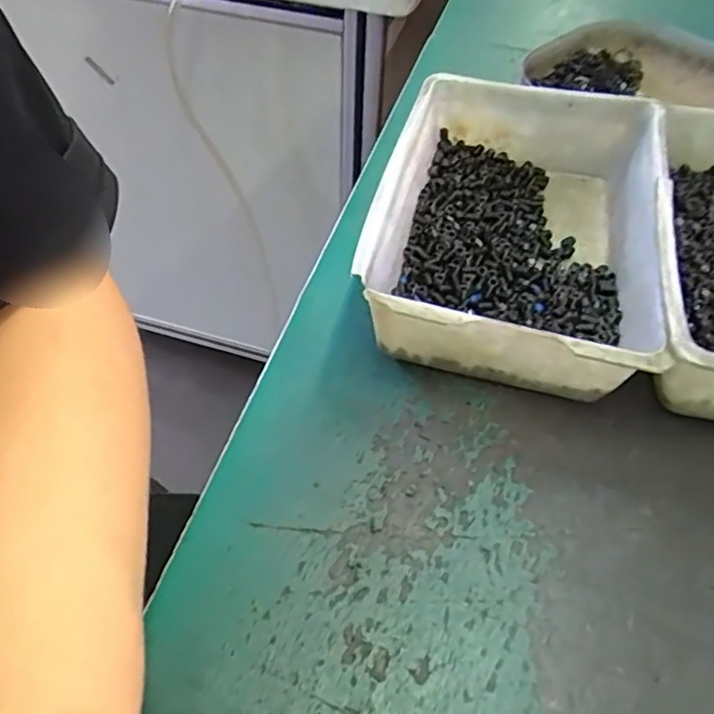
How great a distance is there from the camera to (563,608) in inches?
9.60

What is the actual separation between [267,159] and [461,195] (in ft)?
1.561

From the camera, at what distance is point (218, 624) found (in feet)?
0.797

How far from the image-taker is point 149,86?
739mm

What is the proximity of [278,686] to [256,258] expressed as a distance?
2.286 ft

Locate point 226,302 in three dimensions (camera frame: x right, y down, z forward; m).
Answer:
(-0.192, -0.081, 0.935)

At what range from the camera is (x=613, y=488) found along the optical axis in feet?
0.904

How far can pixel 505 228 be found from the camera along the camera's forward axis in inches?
14.24

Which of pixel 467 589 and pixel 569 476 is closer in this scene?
pixel 467 589

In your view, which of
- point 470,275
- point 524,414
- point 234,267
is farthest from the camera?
point 234,267

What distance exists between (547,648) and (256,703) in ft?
0.353

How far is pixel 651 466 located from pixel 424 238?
0.546ft

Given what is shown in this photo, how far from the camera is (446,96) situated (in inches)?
15.86

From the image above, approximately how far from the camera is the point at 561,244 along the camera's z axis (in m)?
0.365

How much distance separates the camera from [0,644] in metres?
0.166

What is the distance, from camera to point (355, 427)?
299 mm

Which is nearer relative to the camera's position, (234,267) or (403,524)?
(403,524)

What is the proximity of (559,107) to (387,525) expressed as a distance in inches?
10.67

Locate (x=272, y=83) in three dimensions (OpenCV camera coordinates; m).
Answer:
(-0.096, -0.311, 0.724)

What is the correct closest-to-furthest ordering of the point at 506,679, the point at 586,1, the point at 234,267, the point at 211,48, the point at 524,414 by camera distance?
the point at 506,679, the point at 524,414, the point at 586,1, the point at 211,48, the point at 234,267

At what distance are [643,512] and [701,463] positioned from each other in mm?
38

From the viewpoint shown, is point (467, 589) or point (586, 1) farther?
point (586, 1)

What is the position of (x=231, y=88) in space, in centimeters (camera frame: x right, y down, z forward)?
(-14.4, -30.7, 72.8)
